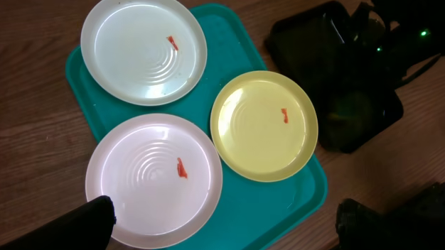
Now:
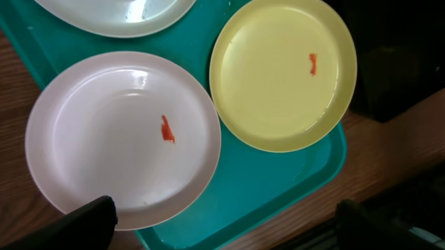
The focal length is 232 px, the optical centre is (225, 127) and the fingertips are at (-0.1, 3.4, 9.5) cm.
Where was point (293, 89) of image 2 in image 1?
[273, 134]
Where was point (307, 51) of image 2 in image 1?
[279, 107]
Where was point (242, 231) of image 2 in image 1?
out of view
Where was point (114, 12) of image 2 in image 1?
[146, 91]
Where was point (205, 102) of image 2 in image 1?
[209, 146]
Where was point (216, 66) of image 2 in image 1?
[215, 121]
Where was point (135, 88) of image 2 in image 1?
[159, 139]
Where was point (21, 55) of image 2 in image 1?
[89, 121]
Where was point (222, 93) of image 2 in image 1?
[222, 141]
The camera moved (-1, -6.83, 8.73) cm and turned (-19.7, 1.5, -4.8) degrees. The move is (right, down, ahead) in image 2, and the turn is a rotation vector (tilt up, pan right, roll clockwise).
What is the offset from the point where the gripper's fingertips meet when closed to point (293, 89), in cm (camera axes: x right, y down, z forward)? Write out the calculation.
Match in image 1: (273, 134)
Lens distortion: small
Corrected for the turn = (273, 134) rotated by (19.7, -1.5, 4.8) degrees = (271, 56)
Disparity in y = 56 - 89 = -33 px
Pixels from centre = 56 - 127 = -71 px
Depth = (focal length * move down - pixels from centre * move ahead) / disparity = (232 * (-6.83) - (-71) * 8.73) / (-33) = (-1584.56 - (-619.83)) / (-33) = -964.73 / (-33) = 29.2 cm
Right of the camera = (x - centre x) * depth / focal length = (293 - 225) * 29.2 / 232 = 8.6 cm
Down from the camera = (y - centre y) * depth / focal length = (89 - 127) * 29.2 / 232 = -4.8 cm
Offset = (right, down, depth) - fingertips = (8.6, -4.8, 29.2) - (-0.1, 3.4, 9.5) = (8.7, -8.2, 19.7) cm
Would the fingertips close on that exact spot? no
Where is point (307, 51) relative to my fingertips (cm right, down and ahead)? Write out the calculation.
Match in image 1: (279, 107)
Lens distortion: small
Corrected for the turn = (279, 107) rotated by (19.7, -1.5, 4.8) degrees = (282, 26)
Disparity in x = 282 - 307 = -25 px
Pixels from centre = 282 - 225 = 57 px
Depth = (focal length * move right - pixels from centre * move ahead) / disparity = (232 * (-1) - 57 * 8.73) / (-25) = (-232 - 497.61) / (-25) = -729.61 / (-25) = 29.2 cm
Right of the camera = (x - centre x) * depth / focal length = (307 - 225) * 29.2 / 232 = 10.3 cm
Down from the camera = (y - centre y) * depth / focal length = (51 - 127) * 29.2 / 232 = -9.6 cm
Offset = (right, down, depth) - fingertips = (10.3, -9.6, 29.2) - (-0.1, 3.4, 9.5) = (10.4, -13.0, 19.7) cm
Would the fingertips close on that exact spot? no
